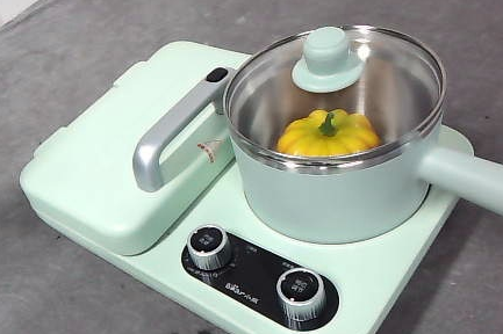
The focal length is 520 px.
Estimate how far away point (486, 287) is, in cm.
41.5
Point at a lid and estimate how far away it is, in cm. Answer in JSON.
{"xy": [379, 73], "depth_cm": 40.7}
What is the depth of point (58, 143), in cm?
52.8
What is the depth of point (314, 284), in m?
0.370
